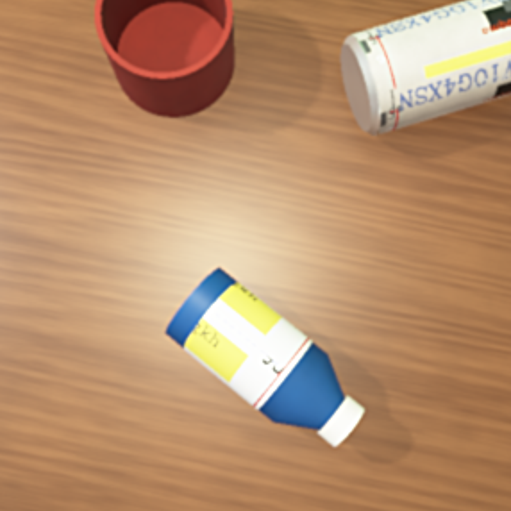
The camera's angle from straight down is 11°.
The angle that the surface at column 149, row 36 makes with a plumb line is 90°.
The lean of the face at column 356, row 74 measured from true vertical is 2°.
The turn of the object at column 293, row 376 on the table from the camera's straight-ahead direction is 51°.
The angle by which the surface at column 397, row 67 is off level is 11°.
